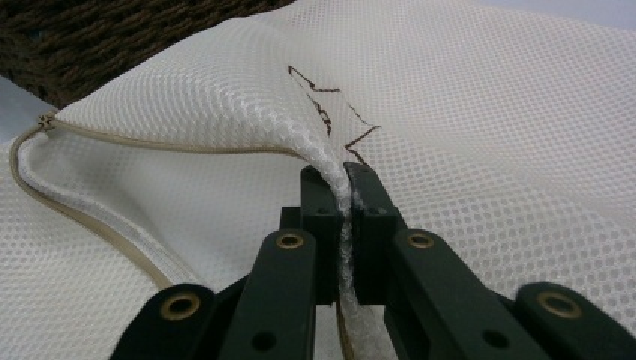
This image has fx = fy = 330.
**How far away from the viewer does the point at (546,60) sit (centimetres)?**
About 21.8 cm

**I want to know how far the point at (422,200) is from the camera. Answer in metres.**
About 0.138 m

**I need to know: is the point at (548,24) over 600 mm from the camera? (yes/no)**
No

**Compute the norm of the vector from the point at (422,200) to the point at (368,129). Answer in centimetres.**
About 6.1 cm

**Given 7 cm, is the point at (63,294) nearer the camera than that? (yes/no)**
No

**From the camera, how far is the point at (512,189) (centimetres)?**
About 13.0 cm

